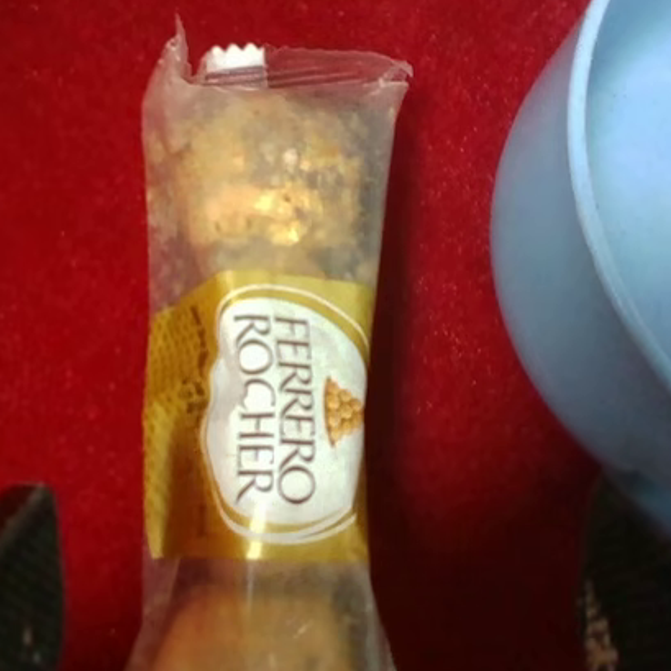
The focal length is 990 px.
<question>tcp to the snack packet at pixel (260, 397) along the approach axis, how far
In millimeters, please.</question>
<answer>Roughly 26 mm ahead of the tips.</answer>
